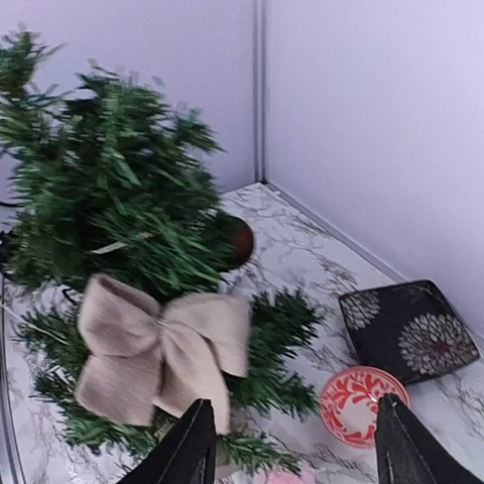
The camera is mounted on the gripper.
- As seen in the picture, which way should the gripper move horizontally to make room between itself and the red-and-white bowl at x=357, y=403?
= left
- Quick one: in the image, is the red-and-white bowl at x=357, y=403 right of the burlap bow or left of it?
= right
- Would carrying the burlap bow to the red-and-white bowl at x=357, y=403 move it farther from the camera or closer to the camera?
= farther
